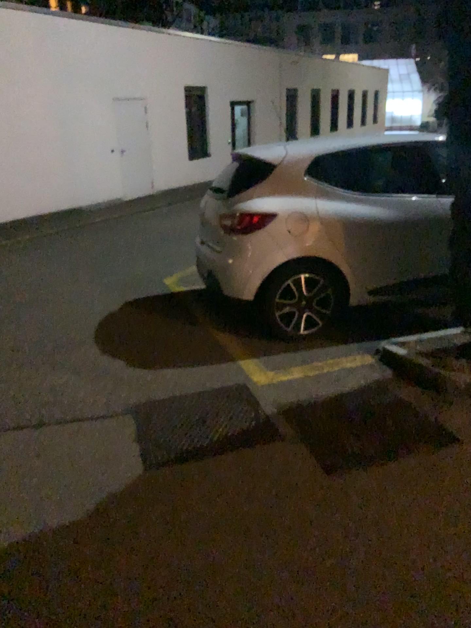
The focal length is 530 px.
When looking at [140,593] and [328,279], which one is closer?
[140,593]

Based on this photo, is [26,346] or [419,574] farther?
[26,346]

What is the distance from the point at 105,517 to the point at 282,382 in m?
1.45

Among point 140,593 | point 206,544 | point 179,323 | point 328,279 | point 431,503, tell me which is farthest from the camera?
point 179,323

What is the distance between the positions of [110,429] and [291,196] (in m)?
1.93

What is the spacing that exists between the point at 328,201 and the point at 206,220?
969mm

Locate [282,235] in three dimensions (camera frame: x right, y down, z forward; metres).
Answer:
(0.32, -0.49, 3.57)

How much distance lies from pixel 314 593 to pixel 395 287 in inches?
99.7

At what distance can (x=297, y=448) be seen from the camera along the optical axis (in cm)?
256

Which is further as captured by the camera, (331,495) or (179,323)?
(179,323)

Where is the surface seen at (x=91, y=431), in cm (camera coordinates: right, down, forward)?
(-77, 67, 282)

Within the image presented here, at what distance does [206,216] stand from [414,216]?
152 centimetres

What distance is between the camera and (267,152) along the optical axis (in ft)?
12.6

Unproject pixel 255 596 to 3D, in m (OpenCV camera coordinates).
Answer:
(0.07, 0.97, 1.76)

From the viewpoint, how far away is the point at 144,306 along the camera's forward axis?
16.0 feet

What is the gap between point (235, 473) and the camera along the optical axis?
2400 millimetres

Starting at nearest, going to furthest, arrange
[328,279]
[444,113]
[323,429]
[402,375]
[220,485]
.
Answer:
[220,485] → [323,429] → [444,113] → [402,375] → [328,279]

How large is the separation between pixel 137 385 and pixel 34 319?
1.75 metres

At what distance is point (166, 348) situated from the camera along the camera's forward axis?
388 centimetres

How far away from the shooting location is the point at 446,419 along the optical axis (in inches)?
106

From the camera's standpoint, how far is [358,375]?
333cm

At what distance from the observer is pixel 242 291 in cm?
366

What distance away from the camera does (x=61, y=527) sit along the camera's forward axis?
6.97ft
